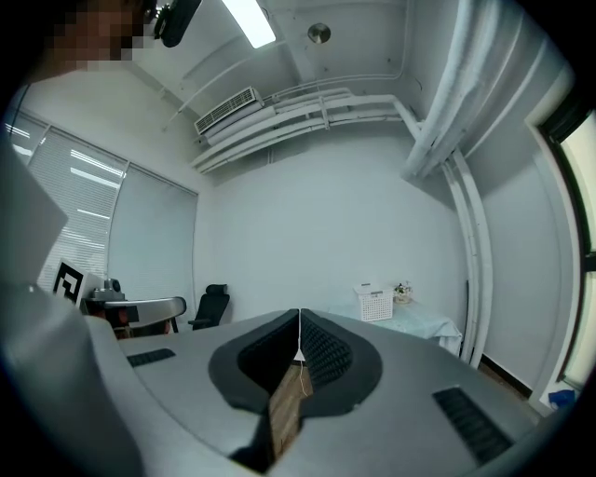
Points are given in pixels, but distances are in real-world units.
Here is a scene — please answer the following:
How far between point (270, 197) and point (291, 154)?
0.675m

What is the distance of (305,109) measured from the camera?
119.3 cm

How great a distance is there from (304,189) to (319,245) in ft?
2.233

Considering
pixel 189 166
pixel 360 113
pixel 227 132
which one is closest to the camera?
pixel 360 113

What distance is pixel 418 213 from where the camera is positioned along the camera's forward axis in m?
1.183

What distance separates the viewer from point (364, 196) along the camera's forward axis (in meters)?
1.383

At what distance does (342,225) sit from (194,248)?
1919 millimetres

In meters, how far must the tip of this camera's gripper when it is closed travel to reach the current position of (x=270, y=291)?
1.560

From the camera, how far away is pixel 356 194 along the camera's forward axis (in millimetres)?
1413

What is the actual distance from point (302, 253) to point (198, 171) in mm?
2048

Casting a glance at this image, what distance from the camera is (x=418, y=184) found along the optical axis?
1215 millimetres

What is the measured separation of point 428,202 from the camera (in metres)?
1.159

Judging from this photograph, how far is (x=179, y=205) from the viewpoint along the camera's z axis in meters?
1.529

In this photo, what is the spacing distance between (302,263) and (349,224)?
0.632 metres

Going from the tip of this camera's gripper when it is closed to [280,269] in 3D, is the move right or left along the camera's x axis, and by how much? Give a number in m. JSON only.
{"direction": "left", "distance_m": 0.199}

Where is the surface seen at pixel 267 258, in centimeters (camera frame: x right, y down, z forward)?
(-36.7, 24.3, 160.1)

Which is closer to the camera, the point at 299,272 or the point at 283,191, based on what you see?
the point at 299,272

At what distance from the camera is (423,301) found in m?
1.037

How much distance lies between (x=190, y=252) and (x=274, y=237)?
1.202 m

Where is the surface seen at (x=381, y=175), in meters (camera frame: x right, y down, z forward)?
(0.907, -0.687, 1.358)

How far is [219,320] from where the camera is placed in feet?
4.501

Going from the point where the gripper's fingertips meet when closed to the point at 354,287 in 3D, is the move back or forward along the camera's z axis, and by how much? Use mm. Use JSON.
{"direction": "forward", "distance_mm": 1086}

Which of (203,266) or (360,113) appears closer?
(360,113)

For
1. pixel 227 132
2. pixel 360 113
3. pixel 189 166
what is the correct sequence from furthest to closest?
pixel 189 166
pixel 227 132
pixel 360 113

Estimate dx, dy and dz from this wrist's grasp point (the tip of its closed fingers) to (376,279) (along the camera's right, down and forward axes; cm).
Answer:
(74.8, 34.4, 111.6)

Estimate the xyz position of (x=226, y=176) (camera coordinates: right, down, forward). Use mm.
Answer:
(-1207, -1017, 2087)

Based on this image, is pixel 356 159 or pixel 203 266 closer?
pixel 356 159
